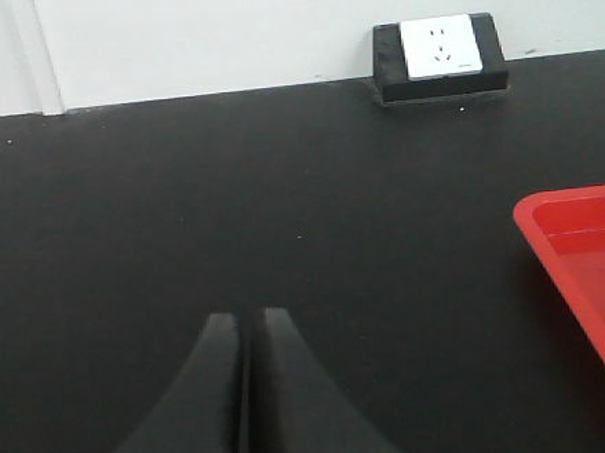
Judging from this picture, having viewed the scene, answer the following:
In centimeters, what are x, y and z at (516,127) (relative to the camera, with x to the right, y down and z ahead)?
(22.7, -10.7, 74.6)

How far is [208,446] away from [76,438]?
1.335ft

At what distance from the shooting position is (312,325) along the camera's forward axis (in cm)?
51.2

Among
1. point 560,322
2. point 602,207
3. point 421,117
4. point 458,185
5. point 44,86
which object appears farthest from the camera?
point 44,86

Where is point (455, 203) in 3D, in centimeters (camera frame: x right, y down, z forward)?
(13.8, -2.2, 63.2)

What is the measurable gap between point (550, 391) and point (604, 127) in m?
0.383

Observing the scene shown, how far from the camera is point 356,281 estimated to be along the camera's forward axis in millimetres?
550

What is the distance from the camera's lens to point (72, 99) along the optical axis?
88.4 cm

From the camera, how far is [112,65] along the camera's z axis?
0.865 meters

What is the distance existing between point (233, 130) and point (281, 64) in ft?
0.458

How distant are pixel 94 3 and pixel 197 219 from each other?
360mm

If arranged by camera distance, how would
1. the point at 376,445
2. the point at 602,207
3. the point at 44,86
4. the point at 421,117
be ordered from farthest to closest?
the point at 44,86, the point at 421,117, the point at 602,207, the point at 376,445

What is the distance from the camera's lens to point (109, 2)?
82.0cm

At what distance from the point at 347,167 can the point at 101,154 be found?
0.288m

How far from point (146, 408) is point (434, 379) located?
7.52 inches

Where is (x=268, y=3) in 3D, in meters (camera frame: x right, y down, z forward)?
(-0.042, -0.279, 0.837)

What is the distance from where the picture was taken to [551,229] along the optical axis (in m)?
0.574

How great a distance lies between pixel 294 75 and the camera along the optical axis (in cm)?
89.0

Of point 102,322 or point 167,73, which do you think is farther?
point 167,73

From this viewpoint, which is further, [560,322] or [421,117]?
[421,117]

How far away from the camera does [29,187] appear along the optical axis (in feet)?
2.368

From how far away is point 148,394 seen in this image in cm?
46.8

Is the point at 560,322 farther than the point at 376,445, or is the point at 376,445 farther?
the point at 560,322
